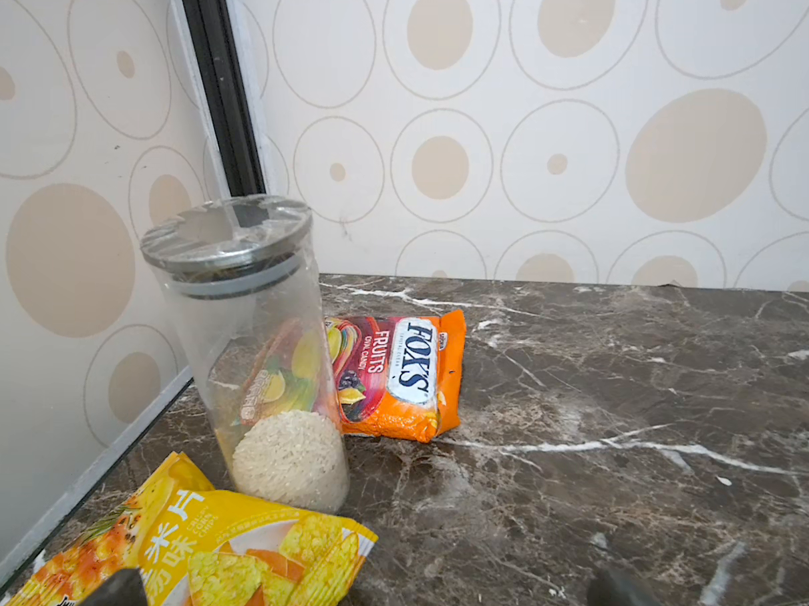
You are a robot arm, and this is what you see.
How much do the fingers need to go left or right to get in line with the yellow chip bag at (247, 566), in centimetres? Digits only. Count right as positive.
-5.1
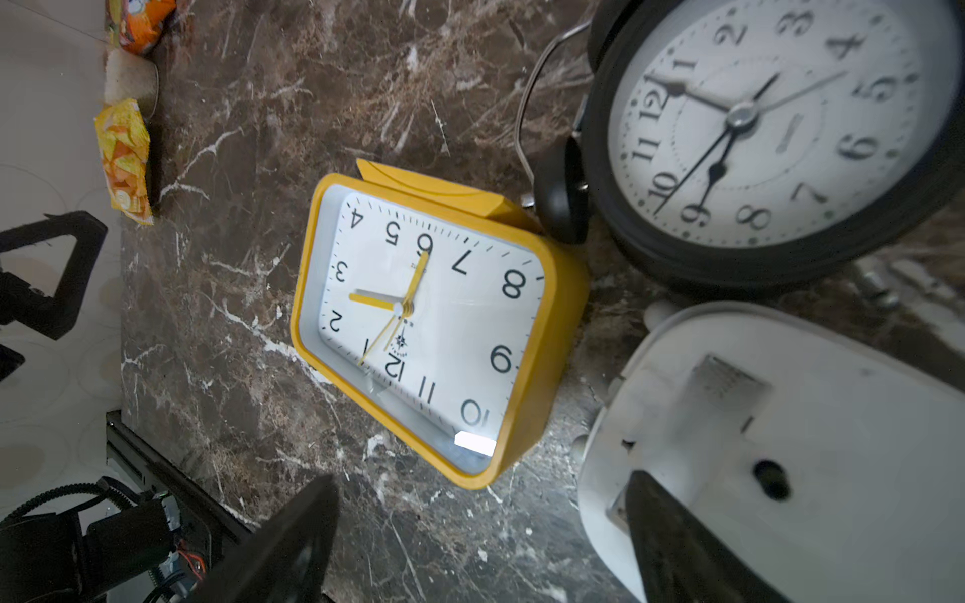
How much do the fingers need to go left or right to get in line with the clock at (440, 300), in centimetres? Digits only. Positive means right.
-1.9
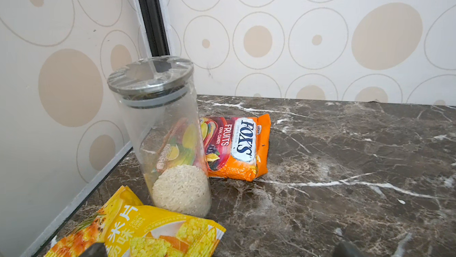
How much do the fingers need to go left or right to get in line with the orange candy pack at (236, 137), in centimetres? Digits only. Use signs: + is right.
2.1
